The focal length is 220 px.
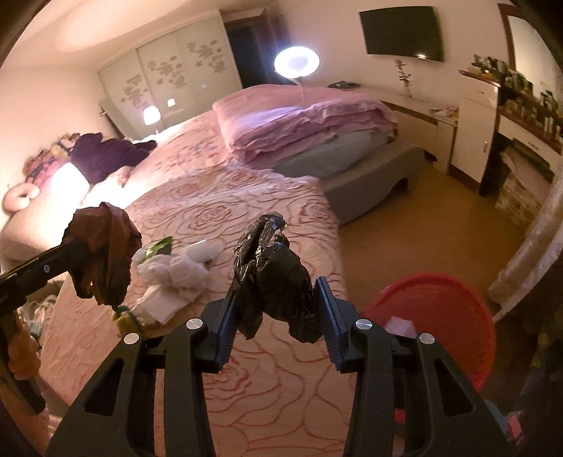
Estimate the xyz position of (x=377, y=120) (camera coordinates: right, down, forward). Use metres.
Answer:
(0.510, -0.576, 0.934)

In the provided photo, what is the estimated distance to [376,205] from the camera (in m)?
1.13

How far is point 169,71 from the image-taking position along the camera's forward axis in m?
2.47

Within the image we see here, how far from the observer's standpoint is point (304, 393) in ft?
0.51

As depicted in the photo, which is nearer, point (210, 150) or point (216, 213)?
point (216, 213)

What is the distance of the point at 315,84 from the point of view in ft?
9.34

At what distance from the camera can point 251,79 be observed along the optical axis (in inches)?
121.15

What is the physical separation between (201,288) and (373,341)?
228 millimetres

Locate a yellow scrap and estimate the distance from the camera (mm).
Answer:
(123, 316), 199 mm

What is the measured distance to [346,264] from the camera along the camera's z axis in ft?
3.07

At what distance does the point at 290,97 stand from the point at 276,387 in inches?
52.25

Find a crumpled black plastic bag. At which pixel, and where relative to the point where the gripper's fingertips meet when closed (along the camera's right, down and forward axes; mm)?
[271,278], offset (-5, -15, -32)

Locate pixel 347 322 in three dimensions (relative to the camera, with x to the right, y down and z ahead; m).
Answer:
(0.028, 0.037, 0.080)

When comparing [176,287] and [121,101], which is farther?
[121,101]

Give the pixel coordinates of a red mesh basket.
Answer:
(454, 309)

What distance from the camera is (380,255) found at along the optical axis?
0.92 metres

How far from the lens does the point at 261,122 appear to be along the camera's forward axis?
82.4 cm

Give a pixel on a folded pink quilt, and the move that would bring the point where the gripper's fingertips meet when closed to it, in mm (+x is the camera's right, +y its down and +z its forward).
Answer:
[310,123], offset (130, -495, 706)

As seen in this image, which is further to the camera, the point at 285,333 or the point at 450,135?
the point at 450,135

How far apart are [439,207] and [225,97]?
6.969ft
